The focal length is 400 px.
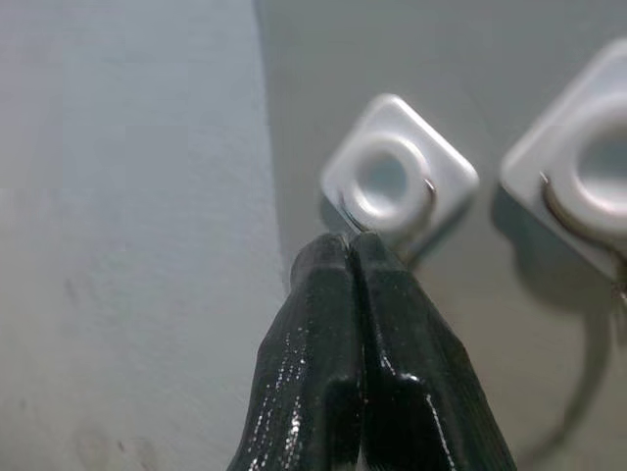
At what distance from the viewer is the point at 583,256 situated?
0.095 m

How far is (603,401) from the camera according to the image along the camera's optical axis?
0.327 ft

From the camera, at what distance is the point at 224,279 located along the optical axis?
19.6 cm

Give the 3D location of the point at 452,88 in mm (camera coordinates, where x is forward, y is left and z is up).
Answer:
(110, -39, 39)

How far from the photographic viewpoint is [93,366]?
31.0 centimetres

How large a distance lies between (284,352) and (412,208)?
71mm

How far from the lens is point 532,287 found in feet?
0.345

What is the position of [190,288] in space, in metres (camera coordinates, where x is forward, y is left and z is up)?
(0.214, 0.065, -0.031)

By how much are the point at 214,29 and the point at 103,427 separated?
1.002 feet

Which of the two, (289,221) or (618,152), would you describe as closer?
(618,152)

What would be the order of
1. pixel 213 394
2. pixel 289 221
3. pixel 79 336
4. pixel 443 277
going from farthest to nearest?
1. pixel 79 336
2. pixel 213 394
3. pixel 289 221
4. pixel 443 277

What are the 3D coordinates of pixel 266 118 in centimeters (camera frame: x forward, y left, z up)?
(16.2, 1.8, 4.5)

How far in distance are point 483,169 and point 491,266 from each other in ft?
0.088

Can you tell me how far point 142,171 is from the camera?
0.228 metres

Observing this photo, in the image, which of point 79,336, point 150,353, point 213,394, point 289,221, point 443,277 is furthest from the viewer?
point 79,336

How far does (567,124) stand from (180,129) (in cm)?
16.8

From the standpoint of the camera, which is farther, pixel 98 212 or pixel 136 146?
pixel 98 212

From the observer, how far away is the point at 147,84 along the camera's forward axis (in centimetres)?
21.2

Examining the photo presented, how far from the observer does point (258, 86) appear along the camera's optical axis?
16.2cm

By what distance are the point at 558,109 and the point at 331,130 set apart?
68 millimetres

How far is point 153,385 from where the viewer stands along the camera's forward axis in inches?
10.06

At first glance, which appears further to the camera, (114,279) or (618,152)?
(114,279)
